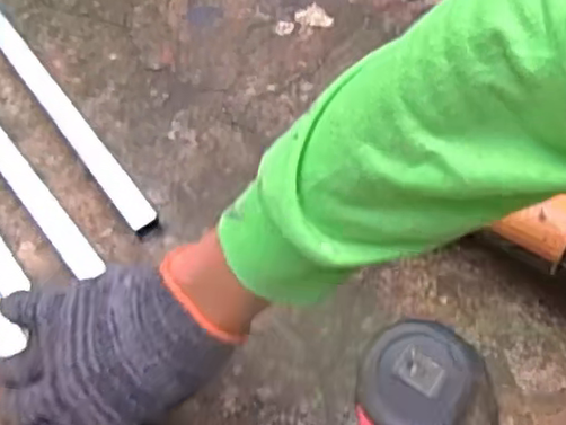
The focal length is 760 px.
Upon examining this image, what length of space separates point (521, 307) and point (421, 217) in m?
0.245

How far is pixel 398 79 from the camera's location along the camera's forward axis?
307 mm

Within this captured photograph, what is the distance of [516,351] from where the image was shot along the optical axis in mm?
529

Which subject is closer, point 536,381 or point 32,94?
point 536,381

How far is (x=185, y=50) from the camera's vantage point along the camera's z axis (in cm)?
70.8

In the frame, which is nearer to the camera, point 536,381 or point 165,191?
point 536,381

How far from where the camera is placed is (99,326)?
443mm

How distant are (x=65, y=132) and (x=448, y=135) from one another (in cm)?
42.7

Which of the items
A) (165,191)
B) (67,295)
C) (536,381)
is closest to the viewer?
(67,295)

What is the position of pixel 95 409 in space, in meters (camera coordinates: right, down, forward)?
(-0.100, 0.106, 0.441)

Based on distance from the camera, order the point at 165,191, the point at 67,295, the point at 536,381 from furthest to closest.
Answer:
1. the point at 165,191
2. the point at 536,381
3. the point at 67,295

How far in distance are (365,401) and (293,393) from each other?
0.202 feet

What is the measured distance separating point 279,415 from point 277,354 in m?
0.042

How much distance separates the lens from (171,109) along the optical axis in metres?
0.672

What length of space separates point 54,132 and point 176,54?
0.420 ft

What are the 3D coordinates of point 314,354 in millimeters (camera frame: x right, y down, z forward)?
(23, 99, 546)

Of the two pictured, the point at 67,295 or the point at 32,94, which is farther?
the point at 32,94

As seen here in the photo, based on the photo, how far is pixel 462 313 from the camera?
0.548 m

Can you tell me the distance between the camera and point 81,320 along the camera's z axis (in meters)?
0.450

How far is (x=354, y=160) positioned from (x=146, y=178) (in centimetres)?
33.5

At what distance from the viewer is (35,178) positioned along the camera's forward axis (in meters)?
0.626

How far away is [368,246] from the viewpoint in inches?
14.06

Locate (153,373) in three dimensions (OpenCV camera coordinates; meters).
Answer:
(-0.069, 0.087, 0.439)
